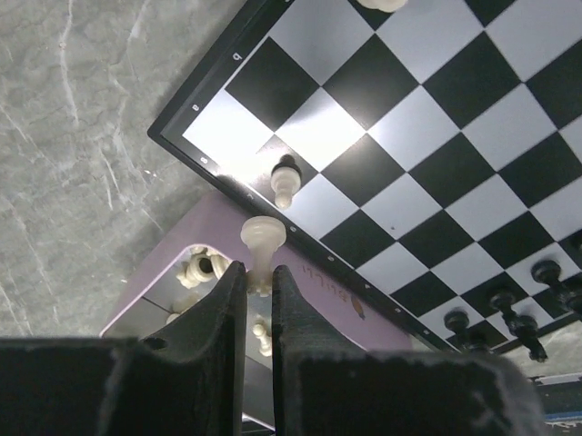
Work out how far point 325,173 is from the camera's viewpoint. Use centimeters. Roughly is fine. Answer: 21
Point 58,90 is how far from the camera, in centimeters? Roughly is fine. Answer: 20
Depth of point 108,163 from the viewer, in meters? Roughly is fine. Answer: 0.22
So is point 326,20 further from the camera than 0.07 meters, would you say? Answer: yes
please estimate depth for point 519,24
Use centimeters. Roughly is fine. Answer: 16
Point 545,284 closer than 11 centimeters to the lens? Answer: no
